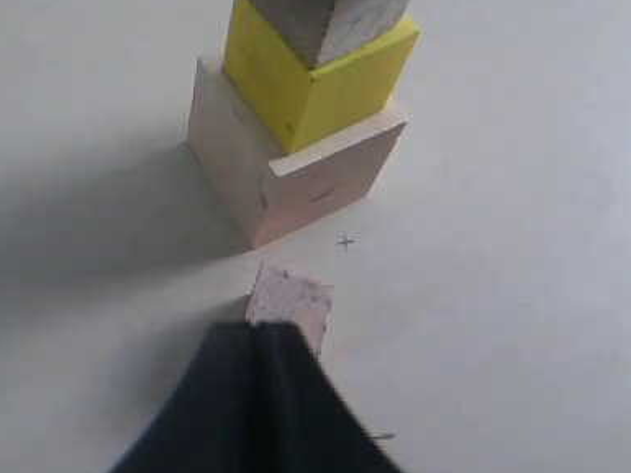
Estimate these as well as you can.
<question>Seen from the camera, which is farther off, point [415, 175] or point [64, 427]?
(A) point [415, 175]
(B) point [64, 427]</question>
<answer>(A)</answer>
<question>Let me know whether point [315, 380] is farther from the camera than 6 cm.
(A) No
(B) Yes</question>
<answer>(B)</answer>
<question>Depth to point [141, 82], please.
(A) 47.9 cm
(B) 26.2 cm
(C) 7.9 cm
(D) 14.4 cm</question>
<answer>(A)</answer>
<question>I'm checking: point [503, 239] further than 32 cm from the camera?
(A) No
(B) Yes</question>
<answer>(B)</answer>
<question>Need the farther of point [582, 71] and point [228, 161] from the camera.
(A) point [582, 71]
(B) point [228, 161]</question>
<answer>(A)</answer>
